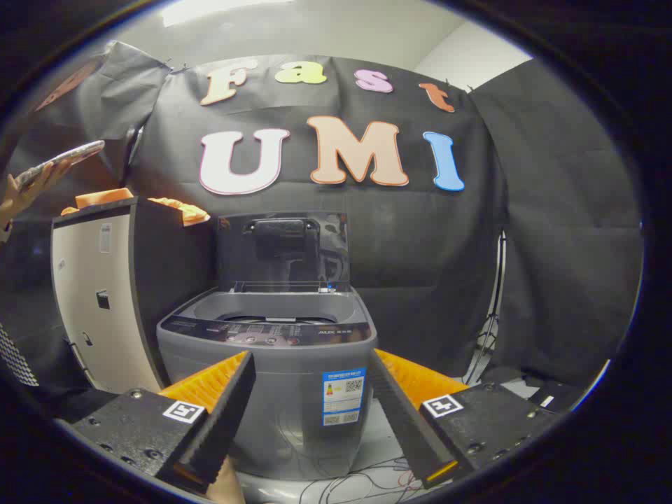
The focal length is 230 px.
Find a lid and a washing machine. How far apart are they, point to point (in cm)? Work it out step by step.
Lid: at (284, 247), depth ≈ 56.6 cm
Washing machine: at (281, 310), depth ≈ 51.6 cm
Difference across the image ≈ 17.0 cm
Depth difference = 56.6 - 51.6 = 5.0 cm
Distance = sqrt(difference across the image^2 + depth difference^2) = sqrt(17.0^2 + 5.0^2) = 17.7 cm
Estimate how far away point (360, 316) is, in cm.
34.8
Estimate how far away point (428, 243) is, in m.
0.658
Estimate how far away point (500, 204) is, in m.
0.689
